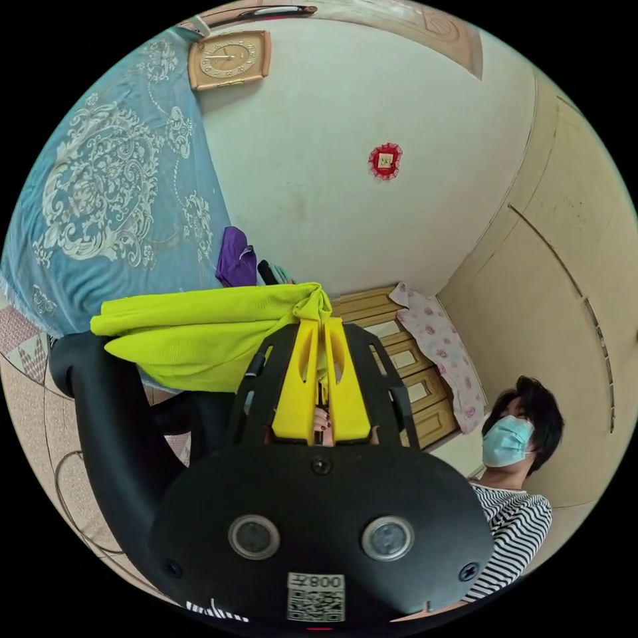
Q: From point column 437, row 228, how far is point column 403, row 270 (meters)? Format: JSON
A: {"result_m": 0.68}
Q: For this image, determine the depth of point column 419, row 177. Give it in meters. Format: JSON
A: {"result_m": 1.14}
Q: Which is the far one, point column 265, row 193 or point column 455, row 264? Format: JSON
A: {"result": "point column 455, row 264"}
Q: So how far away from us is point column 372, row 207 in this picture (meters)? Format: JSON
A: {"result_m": 1.36}
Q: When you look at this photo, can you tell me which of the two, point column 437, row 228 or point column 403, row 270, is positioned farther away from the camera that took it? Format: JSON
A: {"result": "point column 403, row 270"}
